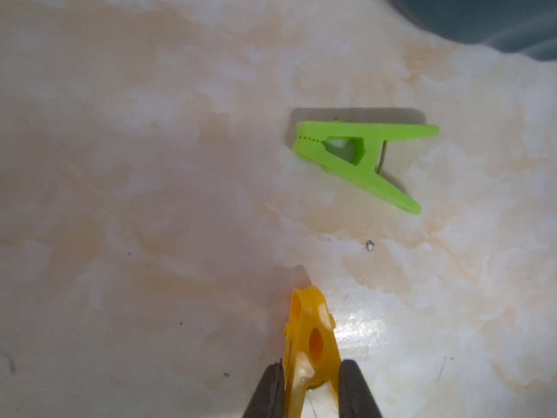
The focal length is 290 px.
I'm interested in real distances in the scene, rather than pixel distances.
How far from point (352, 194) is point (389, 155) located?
18 mm

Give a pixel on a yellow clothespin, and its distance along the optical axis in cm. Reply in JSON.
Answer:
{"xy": [310, 327], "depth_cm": 8.9}

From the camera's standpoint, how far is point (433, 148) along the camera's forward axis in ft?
0.334

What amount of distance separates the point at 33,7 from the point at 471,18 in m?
0.120

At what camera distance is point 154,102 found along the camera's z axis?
8.8 centimetres

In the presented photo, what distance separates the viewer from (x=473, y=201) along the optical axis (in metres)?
0.106

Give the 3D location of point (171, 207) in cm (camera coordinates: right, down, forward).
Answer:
(-3.1, 0.0, 9.1)

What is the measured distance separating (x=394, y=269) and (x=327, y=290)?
0.087 feet

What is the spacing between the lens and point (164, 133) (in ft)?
0.293

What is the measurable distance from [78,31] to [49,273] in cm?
6.3

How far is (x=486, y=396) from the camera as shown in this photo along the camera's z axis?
116 mm

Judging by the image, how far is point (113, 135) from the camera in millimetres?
88

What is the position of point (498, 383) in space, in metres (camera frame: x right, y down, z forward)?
(0.097, 0.072, 0.117)

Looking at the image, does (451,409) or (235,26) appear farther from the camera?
(451,409)

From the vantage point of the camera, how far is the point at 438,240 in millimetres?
106

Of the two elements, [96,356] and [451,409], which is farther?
[451,409]

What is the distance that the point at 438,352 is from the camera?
110mm

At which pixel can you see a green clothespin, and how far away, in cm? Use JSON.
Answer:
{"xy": [356, 157], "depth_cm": 9.4}
